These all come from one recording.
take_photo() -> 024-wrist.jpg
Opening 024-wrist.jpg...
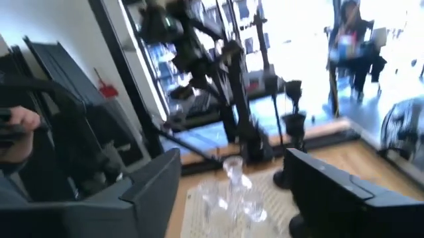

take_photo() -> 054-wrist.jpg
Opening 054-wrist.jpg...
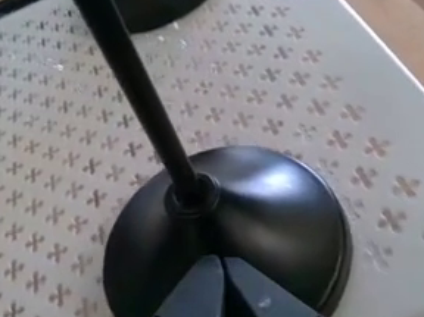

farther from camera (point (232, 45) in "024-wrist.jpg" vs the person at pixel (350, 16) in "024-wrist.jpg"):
person at pixel (350, 16) in "024-wrist.jpg"
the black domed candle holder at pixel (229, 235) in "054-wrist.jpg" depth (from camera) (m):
0.11
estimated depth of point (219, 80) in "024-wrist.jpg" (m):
0.44
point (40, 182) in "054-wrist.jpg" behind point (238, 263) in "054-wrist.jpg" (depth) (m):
0.08
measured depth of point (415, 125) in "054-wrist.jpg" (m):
0.15
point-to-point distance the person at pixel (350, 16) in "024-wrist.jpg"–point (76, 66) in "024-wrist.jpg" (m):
3.68
